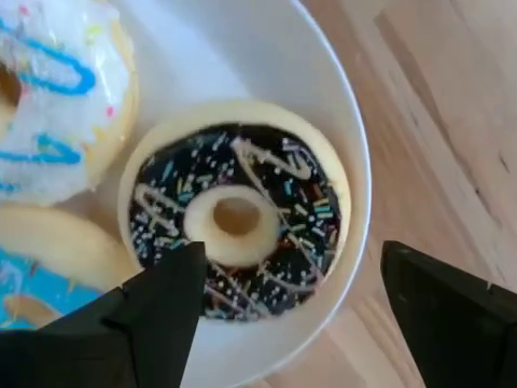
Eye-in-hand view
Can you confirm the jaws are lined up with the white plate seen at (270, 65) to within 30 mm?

Nope

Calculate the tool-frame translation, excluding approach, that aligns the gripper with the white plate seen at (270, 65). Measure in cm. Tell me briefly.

It's 0.9 cm left and 5.5 cm up.

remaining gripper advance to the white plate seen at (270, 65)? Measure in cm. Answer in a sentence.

The remaining forward travel before the fingers are even with the white plate seen at (270, 65) is 2.6 cm.

